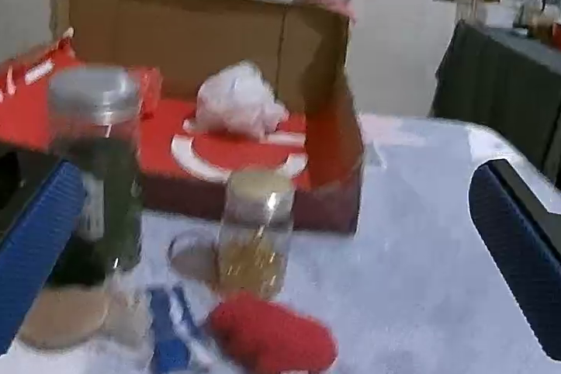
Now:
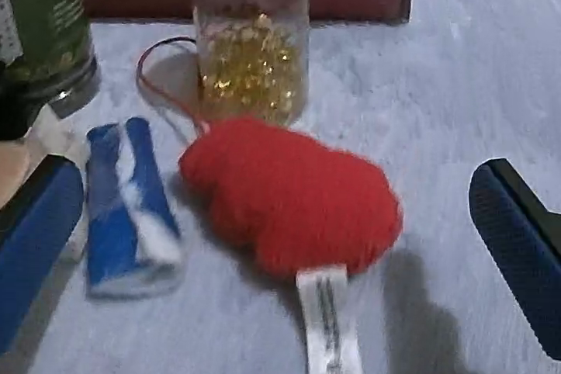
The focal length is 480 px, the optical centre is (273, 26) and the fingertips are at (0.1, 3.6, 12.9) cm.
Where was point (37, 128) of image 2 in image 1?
[113, 285]
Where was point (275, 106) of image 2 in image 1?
[263, 286]
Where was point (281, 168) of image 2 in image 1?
[270, 323]
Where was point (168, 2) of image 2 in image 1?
[190, 207]
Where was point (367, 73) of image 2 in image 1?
[323, 269]
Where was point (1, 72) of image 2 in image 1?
[93, 247]
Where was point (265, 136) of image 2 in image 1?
[260, 306]
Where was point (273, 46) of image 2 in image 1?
[265, 248]
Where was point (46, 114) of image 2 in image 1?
[117, 276]
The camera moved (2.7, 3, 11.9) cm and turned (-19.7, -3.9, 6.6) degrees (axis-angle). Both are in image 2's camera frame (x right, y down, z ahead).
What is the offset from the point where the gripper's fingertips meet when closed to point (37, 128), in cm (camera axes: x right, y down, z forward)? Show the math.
Same point in image 1: (113, 285)
Lens distortion: significant, but it mostly cancels in the depth
Without the rotation = (113, 285) rotated by (19.7, 3.9, -6.6) degrees = (182, 109)
Disparity in x = 182 - 37 = 145 px
Pixels from centre = 182 - 273 = -91 px
Depth = (focal length * move right - pixels from centre * move ahead) / disparity = (480 * 2.7 - (-91) * 11.9) / 145 = (1296 - (-1082.9)) / 145 = 2378.9 / 145 = 16.4 cm
Right of the camera: about -9.0 cm
Down from the camera: about 3.9 cm
Offset = (right, down, depth) - fingertips = (-9.0, 3.9, 16.4) - (0.1, 3.6, 12.9) = (-9.1, 0.3, 3.5) cm
If I closed now, would that point be between the fingertips? no
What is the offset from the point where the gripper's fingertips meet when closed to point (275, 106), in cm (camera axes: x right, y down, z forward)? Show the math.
Same point in image 1: (263, 286)
Lens distortion: too large to triangulate
Estimated depth: about 18.4 cm
Right of the camera = (x - centre x) * depth / focal length = (275 - 273) * 18.4 / 480 = 0.1 cm
Down from the camera = (y - centre y) * depth / focal length = (106 - 26) * 18.4 / 480 = 3.1 cm
Offset = (right, down, depth) - fingertips = (0.1, 3.1, 18.4) - (0.1, 3.6, 12.9) = (0.0, -0.5, 5.5) cm
If I closed now, would that point be between the fingertips? no
